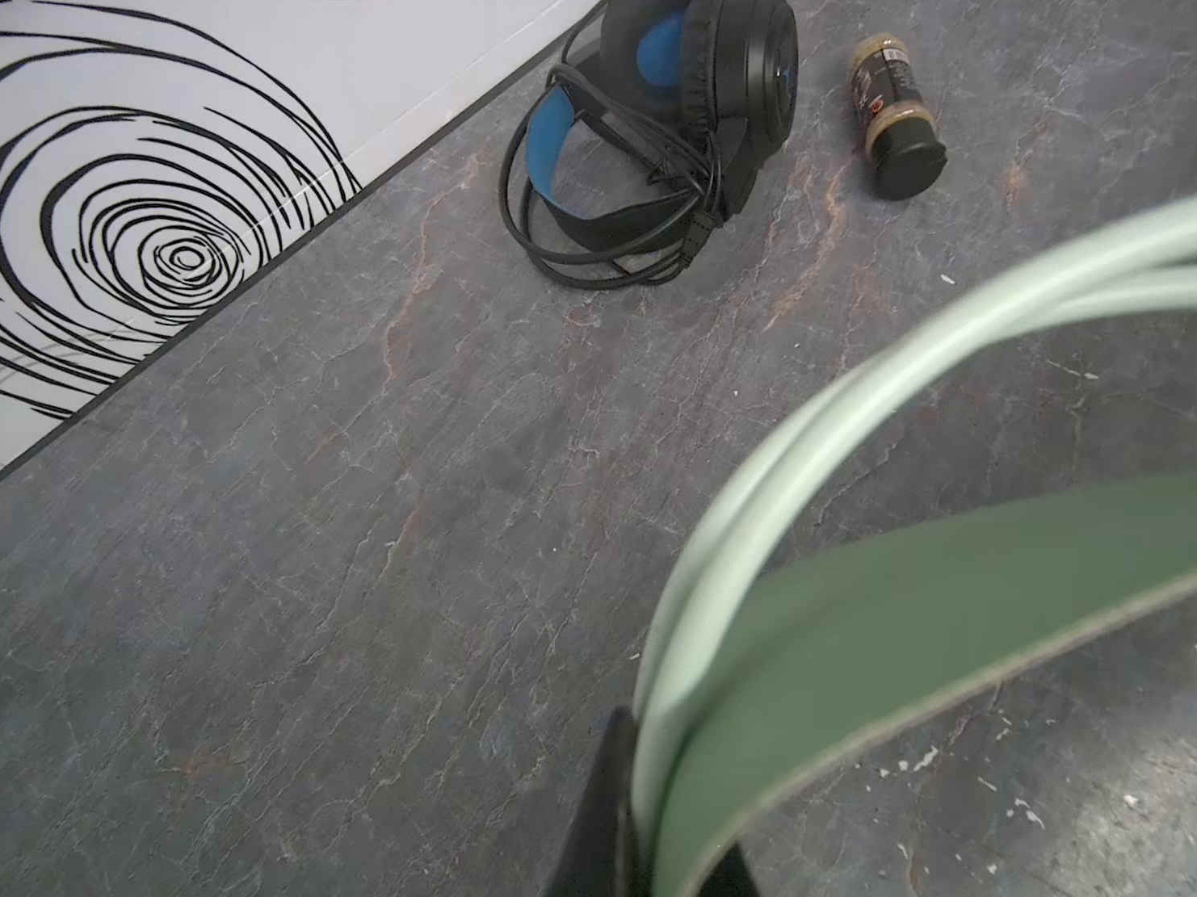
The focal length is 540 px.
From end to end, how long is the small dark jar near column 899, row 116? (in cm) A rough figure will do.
approximately 11 centimetres

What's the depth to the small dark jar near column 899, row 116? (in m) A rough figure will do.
approximately 0.33 metres

